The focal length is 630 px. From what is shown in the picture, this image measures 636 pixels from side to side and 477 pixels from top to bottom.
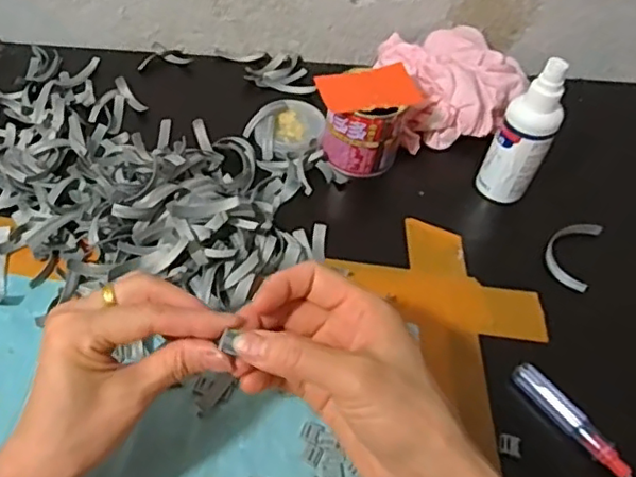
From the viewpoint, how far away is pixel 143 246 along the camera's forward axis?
17.85 inches

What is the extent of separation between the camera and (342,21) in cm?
63.9

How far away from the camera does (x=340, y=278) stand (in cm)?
34.9

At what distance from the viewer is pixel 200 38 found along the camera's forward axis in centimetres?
64.9

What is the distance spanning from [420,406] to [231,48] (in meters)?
0.466

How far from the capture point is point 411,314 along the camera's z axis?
0.487 metres

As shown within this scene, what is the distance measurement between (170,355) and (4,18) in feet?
1.660

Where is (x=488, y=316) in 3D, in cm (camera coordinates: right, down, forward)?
(12.0, 5.6, 49.8)

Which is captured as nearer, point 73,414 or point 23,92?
point 73,414

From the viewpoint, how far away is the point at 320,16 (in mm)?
634

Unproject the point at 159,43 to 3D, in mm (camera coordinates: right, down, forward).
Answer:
(-171, -212, 651)

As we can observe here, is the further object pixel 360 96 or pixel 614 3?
pixel 614 3

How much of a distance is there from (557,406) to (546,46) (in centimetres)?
37.7

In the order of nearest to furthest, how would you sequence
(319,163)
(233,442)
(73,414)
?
1. (73,414)
2. (233,442)
3. (319,163)

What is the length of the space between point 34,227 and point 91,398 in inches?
8.87

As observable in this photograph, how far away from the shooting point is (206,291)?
0.446m

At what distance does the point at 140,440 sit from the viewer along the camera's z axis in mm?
399

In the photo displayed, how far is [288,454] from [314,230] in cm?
18.0

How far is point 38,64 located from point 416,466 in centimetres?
53.9

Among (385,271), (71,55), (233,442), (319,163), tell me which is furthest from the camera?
(71,55)

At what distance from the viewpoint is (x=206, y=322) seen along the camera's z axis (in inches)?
12.34

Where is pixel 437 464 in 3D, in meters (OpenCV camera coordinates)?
(0.052, 0.104, 0.313)

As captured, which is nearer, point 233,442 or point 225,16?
point 233,442
